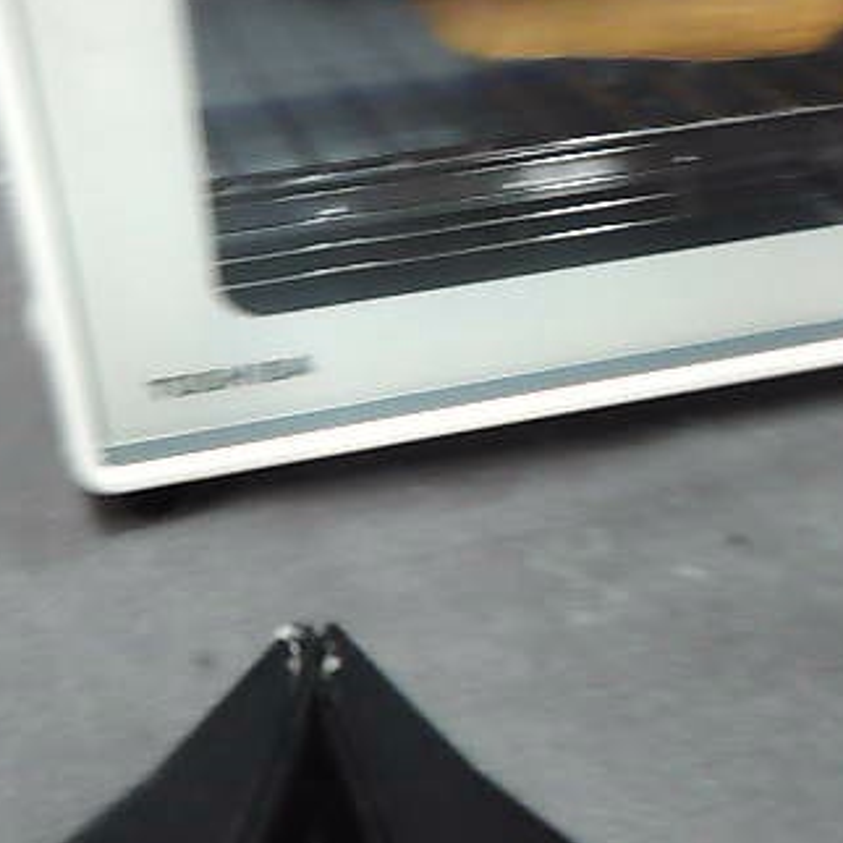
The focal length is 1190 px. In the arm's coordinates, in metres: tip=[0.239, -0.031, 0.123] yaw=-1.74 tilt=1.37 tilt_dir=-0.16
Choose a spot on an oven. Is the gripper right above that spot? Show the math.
Oven: pixel (425, 116)
Spot straight below the gripper: below the image
Offset right in the image ≈ 0.025 m
Offset up in the image ≈ 0.177 m
Image right, in the arm's axes = (cos(yaw), sin(yaw)) = (cos(-1.74), sin(-1.74)) = (-0.168, -0.986)
Image up, in the arm's axes = (-sin(yaw), cos(yaw)) = (0.986, -0.168)
Move = offset right × image right + offset up × image up = 0.025 × (-0.168, -0.986) + 0.177 × (0.986, -0.168) = (0.170, -0.054) m
Goal = tip + move = (0.239, -0.031) + (0.170, -0.054) = (0.409, -0.085) m
Length of the move = √(0.170² + (-0.054)²) = 0.178 m
Lined up (within 0.02 m)? 0.178 ≥ 0.02, so no
